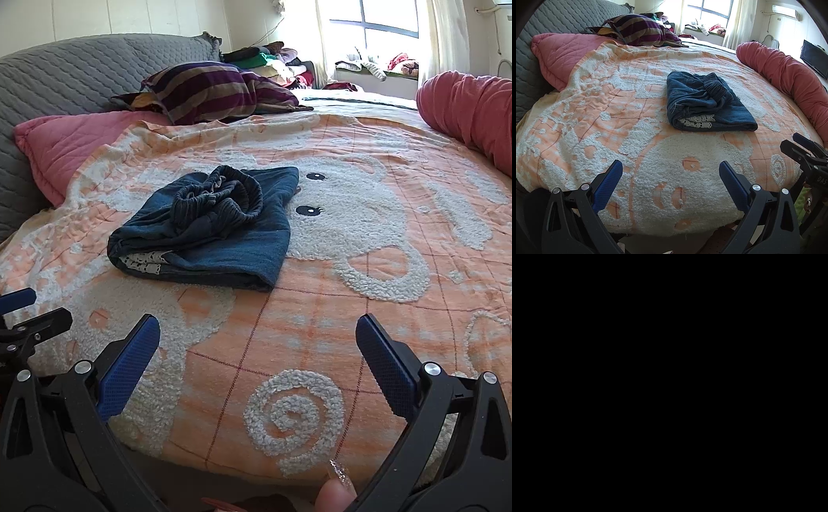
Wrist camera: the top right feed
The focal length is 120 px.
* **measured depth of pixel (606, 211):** 4 inches
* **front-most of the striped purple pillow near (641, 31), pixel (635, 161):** pixel (635, 161)
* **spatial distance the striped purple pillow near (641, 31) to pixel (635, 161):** 28 inches
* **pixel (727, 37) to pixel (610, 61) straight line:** 118 inches
